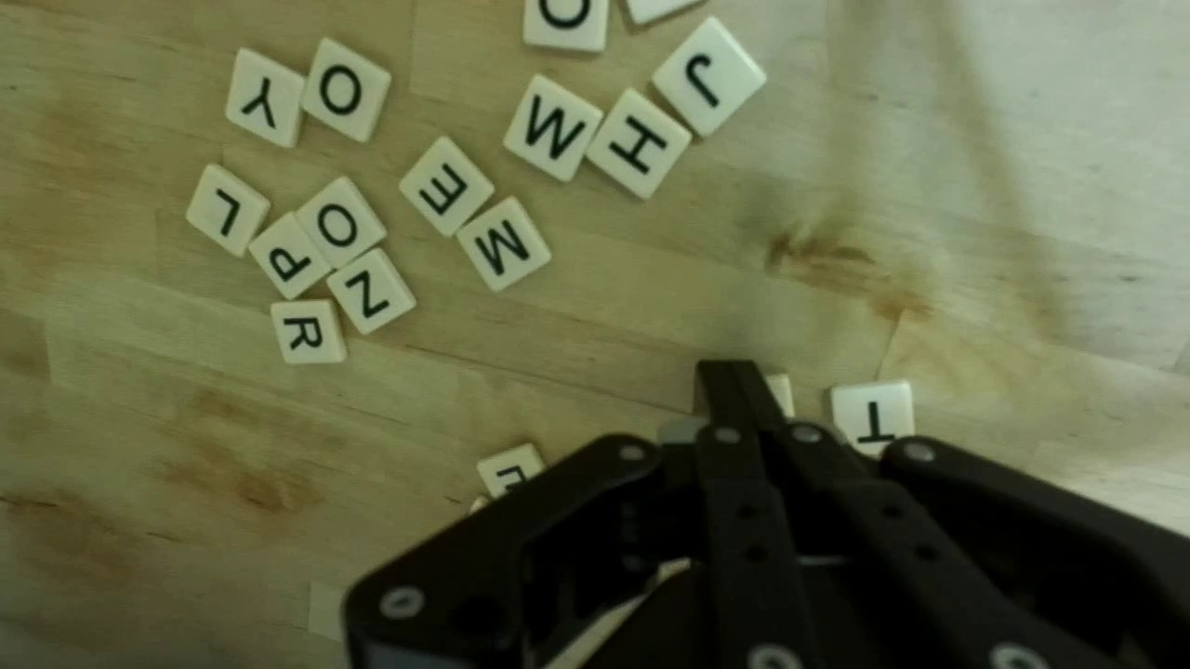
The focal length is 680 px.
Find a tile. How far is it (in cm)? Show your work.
Location: (448, 189)
Edges: (419, 161), (473, 215)
Size in pixels = √((473 - 419)² + (215 - 161)²) = 76 px
True size ≈ 1.9 cm
Depth = focal length · true size / size in pixels = 680 · 1.9 / 76 = 17.0 cm
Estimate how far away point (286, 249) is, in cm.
18.7
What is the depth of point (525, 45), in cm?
16.0
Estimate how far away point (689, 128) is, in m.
0.16
